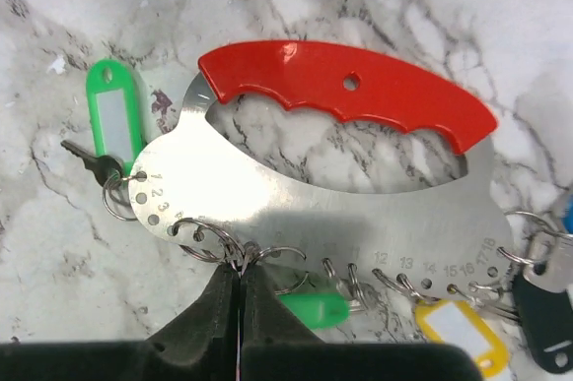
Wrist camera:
If the green-tagged key seen at (111, 94) were pushed straight toward the curved red fob, which way would it move from the camera's view, left or right?
=> Right.
With a barrier placed midway between the curved red fob and the green-tagged key seen at (111, 94), which side of it in the image, left or right, would the arm reach to grab the curved red fob?
=> Right.
If this photo were rotated 180 degrees, would the yellow-tagged key seen at (449, 322) end up right of centre?
=> No.
